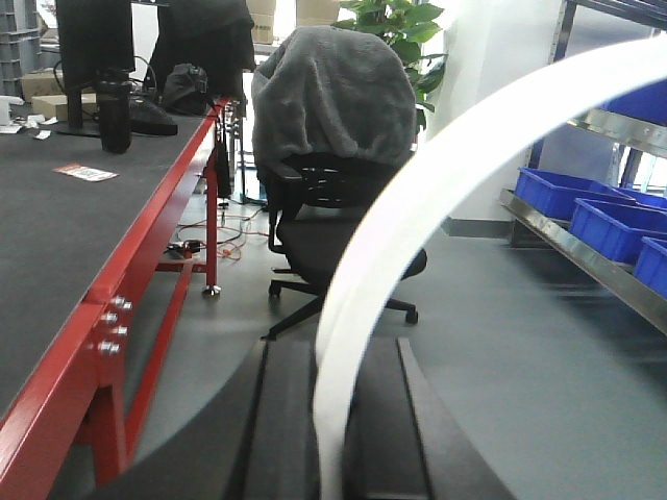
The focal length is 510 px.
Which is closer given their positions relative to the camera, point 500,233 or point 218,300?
point 218,300

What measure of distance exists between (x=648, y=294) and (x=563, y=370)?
15.73 inches

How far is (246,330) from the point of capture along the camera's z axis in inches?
75.67

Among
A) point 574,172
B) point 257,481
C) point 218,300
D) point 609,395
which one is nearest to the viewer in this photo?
point 257,481

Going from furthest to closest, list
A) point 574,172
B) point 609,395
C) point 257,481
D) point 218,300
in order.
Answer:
point 574,172 → point 218,300 → point 609,395 → point 257,481

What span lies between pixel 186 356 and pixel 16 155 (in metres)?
0.854

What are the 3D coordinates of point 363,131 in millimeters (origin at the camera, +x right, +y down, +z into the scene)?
(149, -354, 1923)

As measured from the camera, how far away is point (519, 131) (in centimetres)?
8.1

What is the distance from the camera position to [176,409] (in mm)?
1526

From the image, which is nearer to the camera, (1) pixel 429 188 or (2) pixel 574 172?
(1) pixel 429 188

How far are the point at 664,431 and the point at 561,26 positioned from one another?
176.4 cm

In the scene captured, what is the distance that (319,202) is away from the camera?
1943 millimetres

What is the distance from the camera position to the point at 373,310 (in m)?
0.085

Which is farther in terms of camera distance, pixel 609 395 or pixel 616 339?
pixel 616 339

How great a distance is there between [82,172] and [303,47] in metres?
0.960

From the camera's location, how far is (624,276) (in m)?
1.830

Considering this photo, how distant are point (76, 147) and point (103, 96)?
17.9 centimetres

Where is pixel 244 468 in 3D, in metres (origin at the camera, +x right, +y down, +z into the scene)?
(-0.011, 0.033, 0.071)

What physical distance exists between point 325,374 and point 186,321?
195.1 centimetres

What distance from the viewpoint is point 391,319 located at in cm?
208.2

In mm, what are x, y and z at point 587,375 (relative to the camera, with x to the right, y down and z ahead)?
(952, 541, 1868)

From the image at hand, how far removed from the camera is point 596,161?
9.123ft

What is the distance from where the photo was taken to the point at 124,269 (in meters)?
0.766
